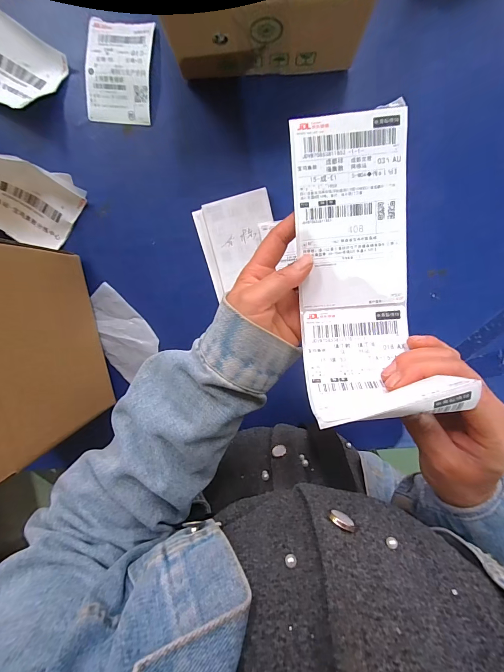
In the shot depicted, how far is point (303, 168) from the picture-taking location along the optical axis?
220mm

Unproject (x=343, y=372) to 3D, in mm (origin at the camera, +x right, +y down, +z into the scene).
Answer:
(66, 26, 230)

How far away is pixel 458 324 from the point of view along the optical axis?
0.398 m

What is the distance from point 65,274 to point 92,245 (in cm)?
6.1

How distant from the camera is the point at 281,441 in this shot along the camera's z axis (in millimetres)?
370

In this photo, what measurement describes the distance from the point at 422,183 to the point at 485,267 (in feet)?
0.419

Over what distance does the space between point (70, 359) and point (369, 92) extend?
458mm

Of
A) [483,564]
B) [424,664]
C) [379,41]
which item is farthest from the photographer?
[379,41]

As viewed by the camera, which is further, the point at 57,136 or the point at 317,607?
the point at 57,136

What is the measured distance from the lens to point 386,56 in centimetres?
35.9

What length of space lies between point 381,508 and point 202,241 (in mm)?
329

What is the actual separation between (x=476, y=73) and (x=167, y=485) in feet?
1.731

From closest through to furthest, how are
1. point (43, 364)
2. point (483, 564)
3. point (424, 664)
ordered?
point (424, 664) < point (483, 564) < point (43, 364)

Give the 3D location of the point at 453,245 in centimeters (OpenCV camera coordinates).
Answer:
(24.4, -10.9, 38.5)

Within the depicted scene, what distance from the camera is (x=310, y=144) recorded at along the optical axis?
8.55 inches

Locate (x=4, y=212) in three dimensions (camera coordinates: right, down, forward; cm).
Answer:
(-29.5, -14.7, 37.9)

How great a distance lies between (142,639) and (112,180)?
1.399ft

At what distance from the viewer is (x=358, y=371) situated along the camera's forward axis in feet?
0.753

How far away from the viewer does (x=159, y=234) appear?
0.397 m

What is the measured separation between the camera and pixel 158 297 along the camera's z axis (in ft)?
1.344

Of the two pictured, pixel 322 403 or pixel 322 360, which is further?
pixel 322 360

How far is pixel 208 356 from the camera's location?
225 millimetres

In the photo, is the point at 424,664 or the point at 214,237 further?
the point at 214,237
